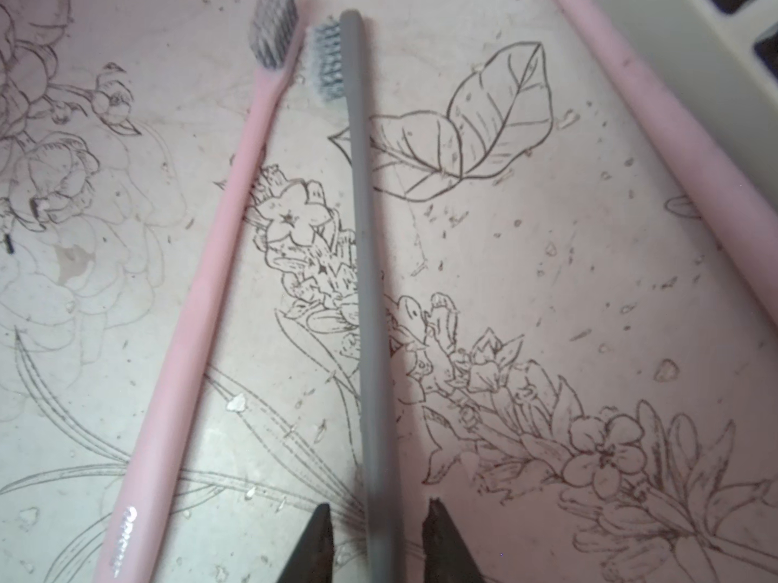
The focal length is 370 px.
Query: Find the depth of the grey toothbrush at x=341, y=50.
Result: 0.110 m.
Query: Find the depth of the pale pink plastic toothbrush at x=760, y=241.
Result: 0.097 m.
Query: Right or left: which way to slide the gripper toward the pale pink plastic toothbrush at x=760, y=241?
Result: Right.
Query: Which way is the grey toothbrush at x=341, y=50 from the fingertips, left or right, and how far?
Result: 0.012 m to the left.
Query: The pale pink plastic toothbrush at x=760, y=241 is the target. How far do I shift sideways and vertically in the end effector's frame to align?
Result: 0.101 m to the right / 0.061 m up.
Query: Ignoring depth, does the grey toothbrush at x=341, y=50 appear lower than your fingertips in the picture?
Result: No.
